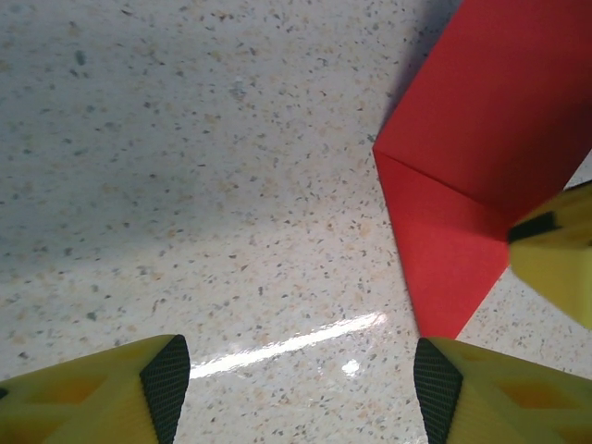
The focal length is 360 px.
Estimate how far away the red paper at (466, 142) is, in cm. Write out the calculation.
Physical span ≈ 9.0 cm
Opposite edges: (401, 101), (551, 195)
Span in pixels = √((551 − 401)² + (195 − 101)²) = 177 px
Distance from the camera = focal length × physical span / span in pixels = 360 × 9.0 / 177 = 18.3 cm
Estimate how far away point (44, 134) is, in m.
0.140
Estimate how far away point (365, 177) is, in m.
0.191
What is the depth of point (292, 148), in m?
0.176
